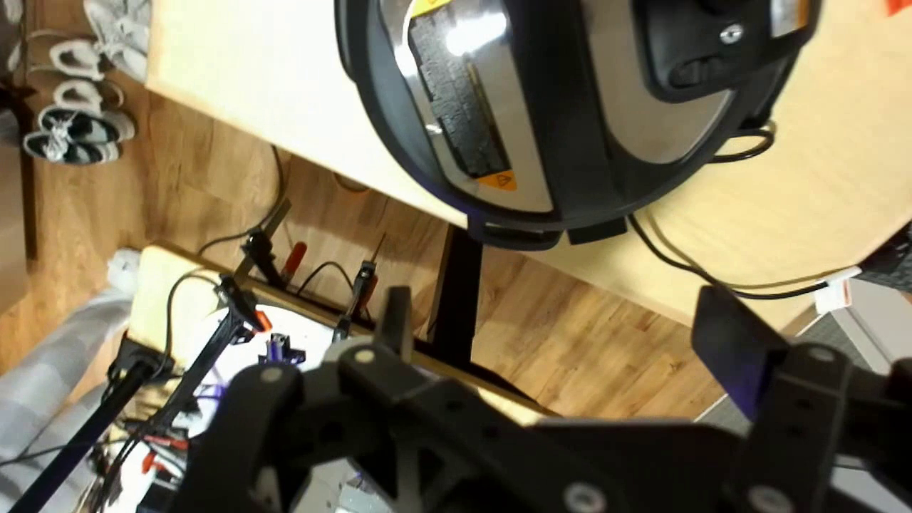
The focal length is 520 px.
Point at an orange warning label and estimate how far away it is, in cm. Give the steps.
Position in the image: (501, 180)
Edge pixels: (476, 180), (515, 180)
Size in the image = 515 - 476 = 39 px
True size ≈ 2.7 cm
Distance = focal length · true size / size in the image = 520 · 2.7 / 39 = 36.0 cm
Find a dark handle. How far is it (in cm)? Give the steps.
Position in the image: (495, 236)
Edge pixels: (466, 229), (556, 243)
Size in the image = √((556 - 466)² + (243 - 229)²) = 91 px
True size ≈ 7.4 cm
Distance = focal length · true size / size in the image = 520 · 7.4 / 91 = 42.3 cm
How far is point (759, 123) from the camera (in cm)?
35.2
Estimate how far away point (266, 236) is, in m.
0.803
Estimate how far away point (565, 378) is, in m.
1.958
